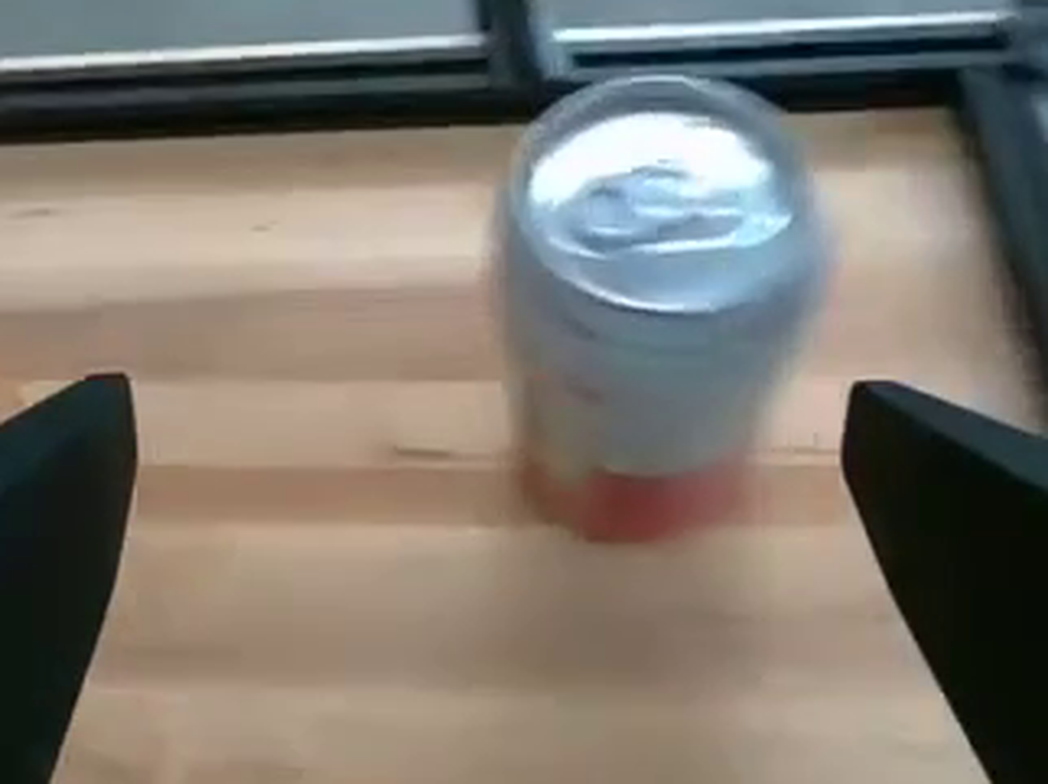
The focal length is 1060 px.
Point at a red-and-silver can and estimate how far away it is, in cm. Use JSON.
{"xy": [659, 307], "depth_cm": 19.3}
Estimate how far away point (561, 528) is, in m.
0.29
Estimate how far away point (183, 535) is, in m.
0.30
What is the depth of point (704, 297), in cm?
19.2
